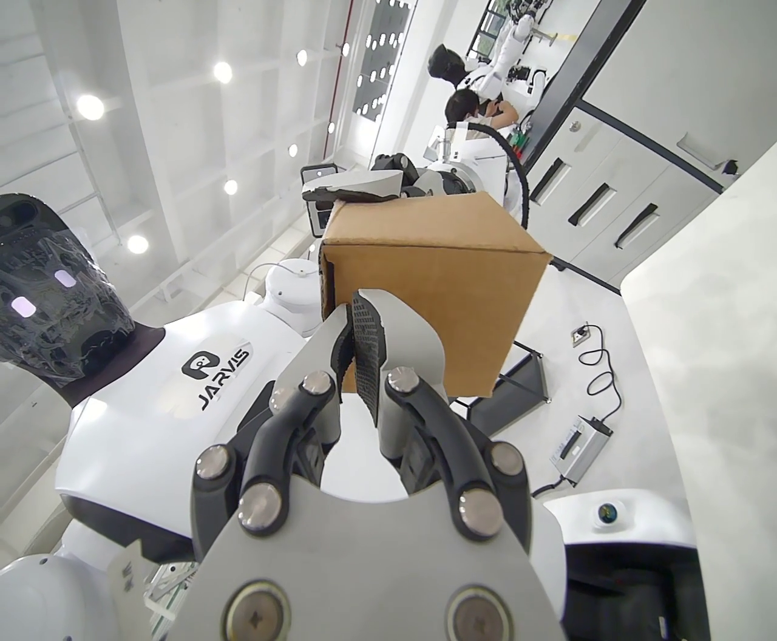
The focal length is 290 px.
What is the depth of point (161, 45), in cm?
325.3
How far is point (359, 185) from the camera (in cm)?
15.8
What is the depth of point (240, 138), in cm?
472.2
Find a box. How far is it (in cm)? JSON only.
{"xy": [437, 286], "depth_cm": 12.1}
